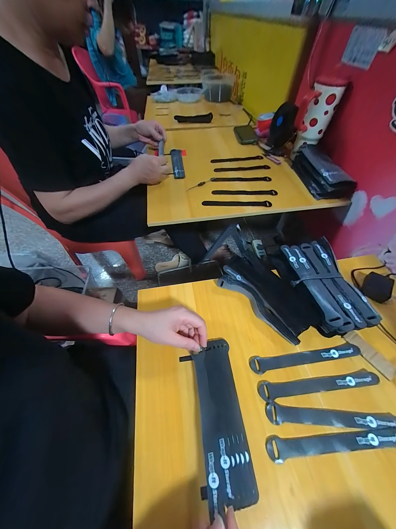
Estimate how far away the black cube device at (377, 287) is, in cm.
41.6
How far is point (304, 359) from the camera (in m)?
0.33
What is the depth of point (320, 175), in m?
0.60
